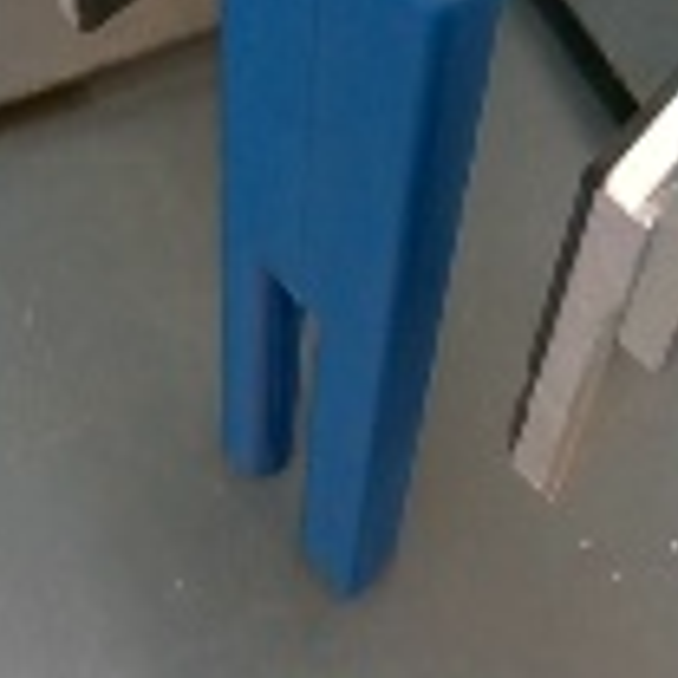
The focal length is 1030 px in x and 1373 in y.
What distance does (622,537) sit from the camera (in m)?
0.20

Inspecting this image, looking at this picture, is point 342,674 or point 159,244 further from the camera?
point 159,244

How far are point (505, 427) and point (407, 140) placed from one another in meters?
0.10

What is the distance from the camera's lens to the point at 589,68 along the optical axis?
26.6 cm

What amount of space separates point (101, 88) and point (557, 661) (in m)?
0.15

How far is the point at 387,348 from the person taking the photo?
0.474 ft

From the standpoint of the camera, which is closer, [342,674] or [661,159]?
[661,159]

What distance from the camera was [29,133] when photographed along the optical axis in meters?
0.24

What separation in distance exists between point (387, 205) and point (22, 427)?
0.10 metres

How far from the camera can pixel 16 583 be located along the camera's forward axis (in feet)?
0.61

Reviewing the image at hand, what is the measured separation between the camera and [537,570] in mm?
196

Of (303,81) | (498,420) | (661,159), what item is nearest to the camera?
(661,159)

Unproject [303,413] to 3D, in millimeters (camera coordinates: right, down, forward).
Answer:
(-8, 12, 208)

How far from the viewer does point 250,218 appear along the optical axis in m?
0.16

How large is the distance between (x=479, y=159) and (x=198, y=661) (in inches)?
4.57

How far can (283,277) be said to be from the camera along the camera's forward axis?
0.16m

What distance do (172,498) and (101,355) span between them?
31 mm

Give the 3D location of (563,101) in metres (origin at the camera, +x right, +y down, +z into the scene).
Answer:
(0.055, -0.044, 0.259)

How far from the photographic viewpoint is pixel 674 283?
4.20 inches

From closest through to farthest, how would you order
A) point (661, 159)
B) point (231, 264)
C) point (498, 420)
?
point (661, 159), point (231, 264), point (498, 420)

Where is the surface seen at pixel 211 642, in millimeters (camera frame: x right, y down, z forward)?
(-23, 41, 183)

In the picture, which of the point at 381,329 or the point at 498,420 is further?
the point at 498,420

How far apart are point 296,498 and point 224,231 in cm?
5.1
